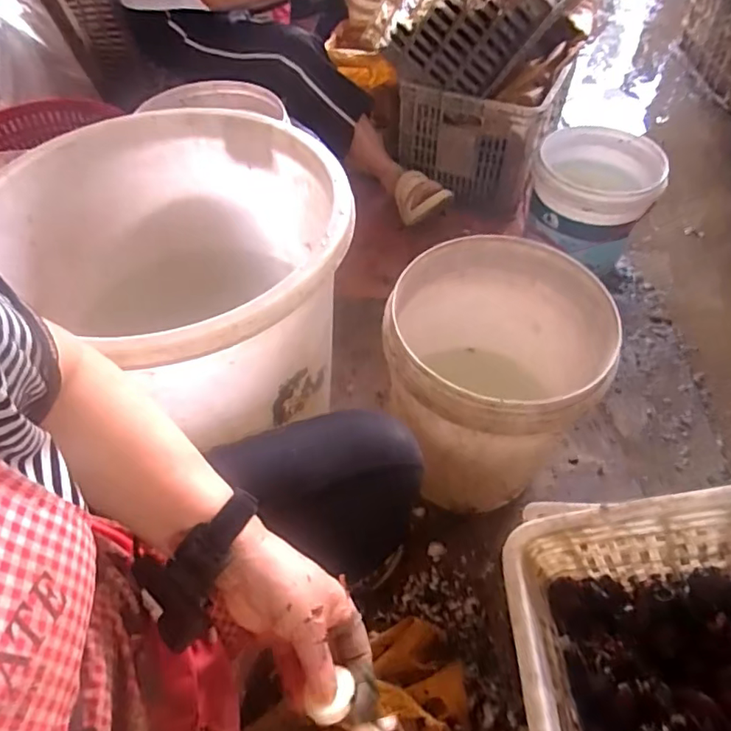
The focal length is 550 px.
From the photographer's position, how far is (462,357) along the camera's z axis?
1.019 m

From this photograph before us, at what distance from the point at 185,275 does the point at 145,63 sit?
835 mm

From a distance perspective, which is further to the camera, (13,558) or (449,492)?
(449,492)

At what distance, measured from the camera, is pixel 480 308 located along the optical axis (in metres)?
0.923

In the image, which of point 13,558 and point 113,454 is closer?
point 13,558

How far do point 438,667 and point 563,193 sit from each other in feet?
2.992

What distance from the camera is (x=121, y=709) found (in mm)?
354

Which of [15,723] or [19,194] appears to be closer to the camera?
[15,723]

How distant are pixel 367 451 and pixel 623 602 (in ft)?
1.033

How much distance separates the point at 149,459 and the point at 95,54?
60.27 inches

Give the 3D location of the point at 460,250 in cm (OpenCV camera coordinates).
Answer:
(14.5, -17.5, 84.0)

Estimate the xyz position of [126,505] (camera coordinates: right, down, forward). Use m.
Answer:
(-0.165, 0.096, 0.380)

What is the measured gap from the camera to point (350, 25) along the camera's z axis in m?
1.554

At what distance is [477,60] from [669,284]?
2.267 feet

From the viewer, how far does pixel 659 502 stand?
458 mm

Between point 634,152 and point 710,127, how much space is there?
74.4 centimetres

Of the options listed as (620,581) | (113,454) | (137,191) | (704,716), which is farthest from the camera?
(137,191)

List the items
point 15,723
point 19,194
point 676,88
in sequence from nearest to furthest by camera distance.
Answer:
point 15,723, point 19,194, point 676,88

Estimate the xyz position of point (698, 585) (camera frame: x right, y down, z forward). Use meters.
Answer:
(0.331, 0.219, 0.550)

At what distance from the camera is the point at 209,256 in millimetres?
943

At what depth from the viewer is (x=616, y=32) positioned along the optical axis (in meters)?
2.255

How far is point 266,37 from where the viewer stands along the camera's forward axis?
1.154 meters

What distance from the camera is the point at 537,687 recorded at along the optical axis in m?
0.425
